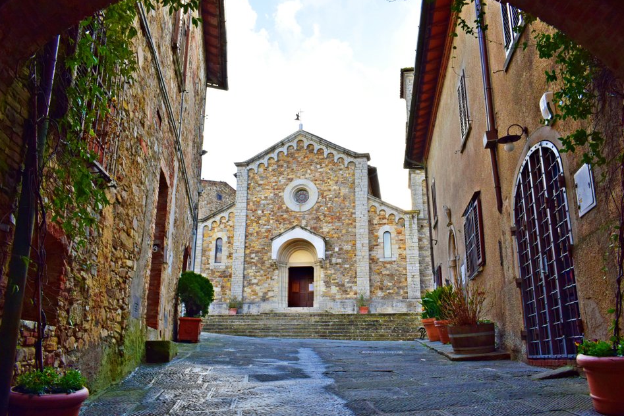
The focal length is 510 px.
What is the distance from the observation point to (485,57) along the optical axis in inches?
281

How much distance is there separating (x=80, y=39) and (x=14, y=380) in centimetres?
215

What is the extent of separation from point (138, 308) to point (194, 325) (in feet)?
12.4

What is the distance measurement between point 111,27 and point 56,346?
2.30 metres

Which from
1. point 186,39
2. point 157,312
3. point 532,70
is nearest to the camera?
point 532,70

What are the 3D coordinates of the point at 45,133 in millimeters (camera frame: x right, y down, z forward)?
(-1536, -427, 2967)

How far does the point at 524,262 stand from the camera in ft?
19.3

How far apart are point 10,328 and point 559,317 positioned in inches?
183

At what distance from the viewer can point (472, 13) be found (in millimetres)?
8659

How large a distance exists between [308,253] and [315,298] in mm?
2112

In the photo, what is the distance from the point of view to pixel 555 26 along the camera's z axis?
9.92 ft

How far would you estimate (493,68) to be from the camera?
6919mm

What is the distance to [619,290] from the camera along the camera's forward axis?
3278 mm

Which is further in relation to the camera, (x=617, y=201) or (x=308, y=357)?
(x=308, y=357)

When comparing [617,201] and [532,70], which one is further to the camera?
[532,70]

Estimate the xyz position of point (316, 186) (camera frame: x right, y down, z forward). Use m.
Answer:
(0.21, -0.98, 23.57)

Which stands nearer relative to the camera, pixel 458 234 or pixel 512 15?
pixel 512 15

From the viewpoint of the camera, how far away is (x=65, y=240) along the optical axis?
359 cm

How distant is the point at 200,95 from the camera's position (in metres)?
12.6

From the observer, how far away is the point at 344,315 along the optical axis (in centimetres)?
1850

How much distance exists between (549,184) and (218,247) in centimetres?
1981

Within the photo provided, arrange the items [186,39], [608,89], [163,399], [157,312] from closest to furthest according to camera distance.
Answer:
[608,89] < [163,399] < [157,312] < [186,39]

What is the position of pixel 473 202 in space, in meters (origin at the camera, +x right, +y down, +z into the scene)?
(2.61, -0.09, 8.30)
